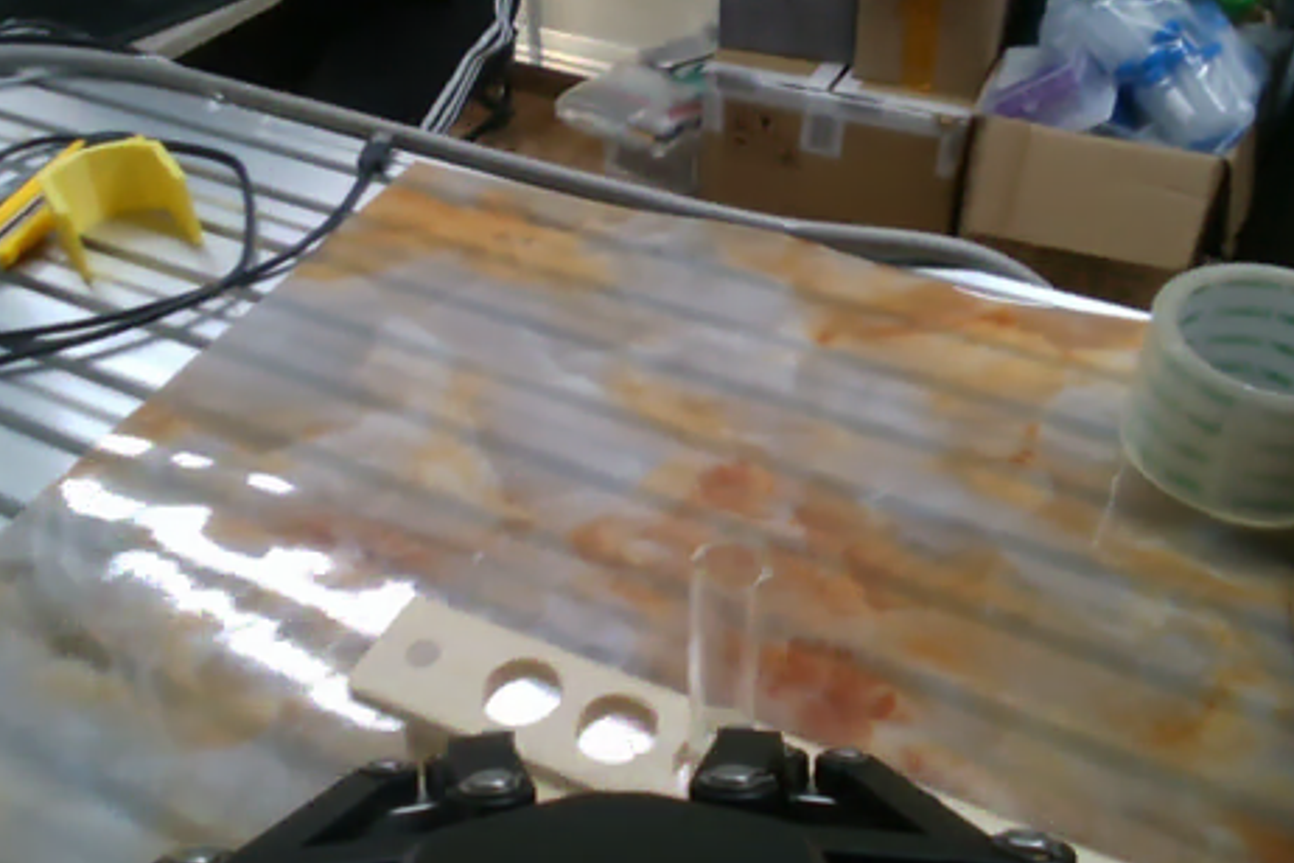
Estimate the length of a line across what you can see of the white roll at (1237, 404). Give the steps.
Actual size ≈ 10.9 cm
Opposite edges: (1196, 509), (1290, 272)
Size in pixels = √((1290 − 1196)² + (509 − 272)²) = 255 px
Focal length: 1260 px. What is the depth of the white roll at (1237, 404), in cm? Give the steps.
Distance from the camera = focal length × actual size / size in pixels = 1260 × 10.9 / 255 = 53.9 cm
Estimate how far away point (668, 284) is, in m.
0.633
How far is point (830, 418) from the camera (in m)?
0.554
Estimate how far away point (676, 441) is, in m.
0.545
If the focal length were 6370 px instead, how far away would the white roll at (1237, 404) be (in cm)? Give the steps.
Distance from the camera = focal length × actual size / size in pixels = 6370 × 10.9 / 255 = 272.3 cm
